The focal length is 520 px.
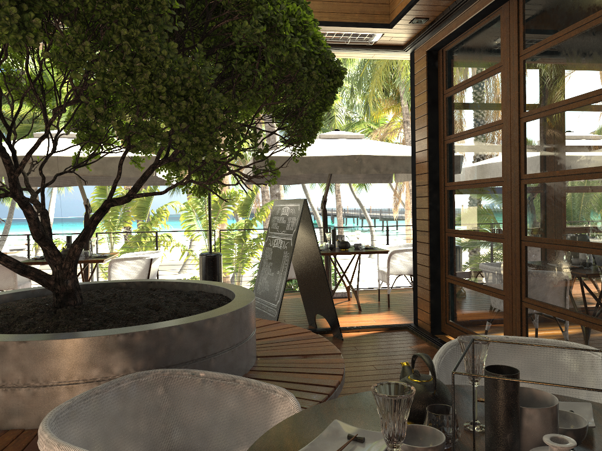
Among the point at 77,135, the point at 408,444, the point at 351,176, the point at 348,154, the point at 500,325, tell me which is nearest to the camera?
the point at 408,444

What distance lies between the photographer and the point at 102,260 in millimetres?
5942

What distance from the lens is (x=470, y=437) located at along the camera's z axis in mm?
1275

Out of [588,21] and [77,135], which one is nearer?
[588,21]

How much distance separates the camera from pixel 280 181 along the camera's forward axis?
7.98 meters

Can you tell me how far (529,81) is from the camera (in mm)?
3727

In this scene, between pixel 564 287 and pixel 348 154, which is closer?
pixel 564 287

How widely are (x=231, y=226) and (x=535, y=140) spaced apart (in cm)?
1137

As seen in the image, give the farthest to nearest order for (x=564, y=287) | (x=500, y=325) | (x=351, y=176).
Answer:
(x=351, y=176), (x=500, y=325), (x=564, y=287)

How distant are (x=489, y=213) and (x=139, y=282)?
2.81 metres

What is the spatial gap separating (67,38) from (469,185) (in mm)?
3855

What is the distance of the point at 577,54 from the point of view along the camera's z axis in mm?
3228

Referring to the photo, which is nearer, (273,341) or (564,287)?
(273,341)

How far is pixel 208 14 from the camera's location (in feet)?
7.43

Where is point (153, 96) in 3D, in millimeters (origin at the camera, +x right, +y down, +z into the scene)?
(-448, -362, 1585)

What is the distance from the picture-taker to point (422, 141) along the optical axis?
5.30 m

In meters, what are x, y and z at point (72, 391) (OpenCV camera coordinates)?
(-0.84, 0.65, 1.92)

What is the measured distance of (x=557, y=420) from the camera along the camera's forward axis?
104 centimetres

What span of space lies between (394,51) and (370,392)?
458cm

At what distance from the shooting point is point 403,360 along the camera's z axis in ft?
14.4

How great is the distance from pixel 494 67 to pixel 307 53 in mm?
2652

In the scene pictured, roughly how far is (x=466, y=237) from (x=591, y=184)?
164 cm

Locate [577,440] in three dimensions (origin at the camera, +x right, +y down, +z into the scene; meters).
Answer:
(0.62, 0.50, 1.17)
